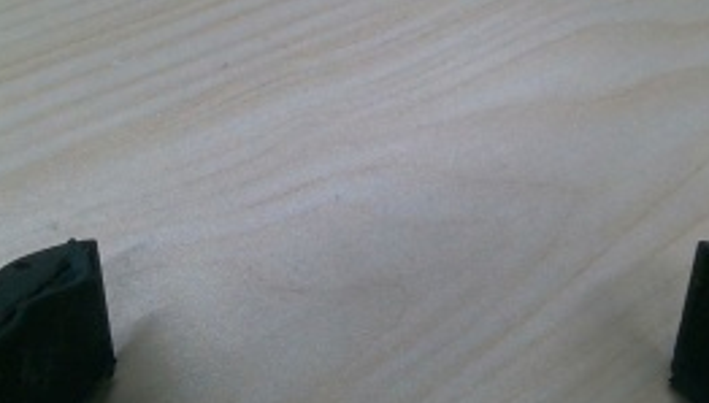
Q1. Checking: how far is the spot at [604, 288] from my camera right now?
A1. Roughly 10.6 cm.

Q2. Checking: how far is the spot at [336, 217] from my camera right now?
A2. About 11.1 cm.

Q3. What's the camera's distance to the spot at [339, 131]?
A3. It's roughly 12.1 cm from the lens.

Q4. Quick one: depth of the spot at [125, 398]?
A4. I'd say 9.4 cm.

